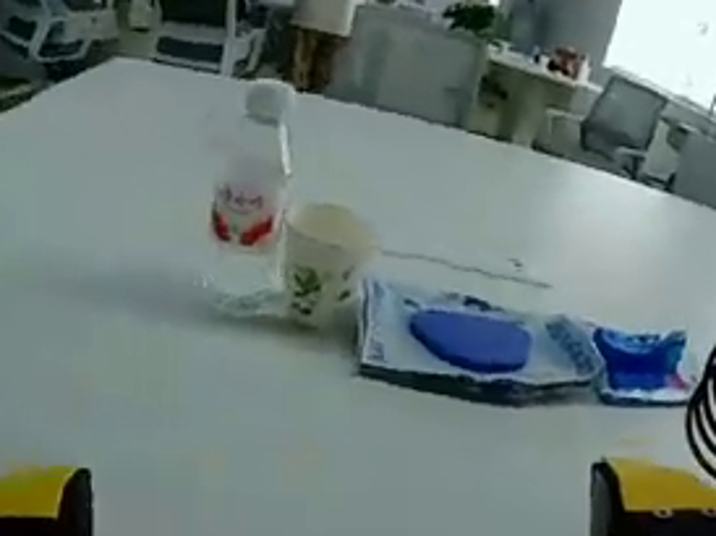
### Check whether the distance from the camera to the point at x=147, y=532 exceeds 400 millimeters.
No

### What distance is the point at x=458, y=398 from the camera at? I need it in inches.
Approximately 15.9 inches.

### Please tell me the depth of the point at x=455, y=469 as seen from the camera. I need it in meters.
Looks like 0.341 meters.

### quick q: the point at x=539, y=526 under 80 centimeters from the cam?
Yes

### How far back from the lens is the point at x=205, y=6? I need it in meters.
Its depth is about 2.376 meters.

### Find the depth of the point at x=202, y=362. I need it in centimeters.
36.8 centimeters from the camera.

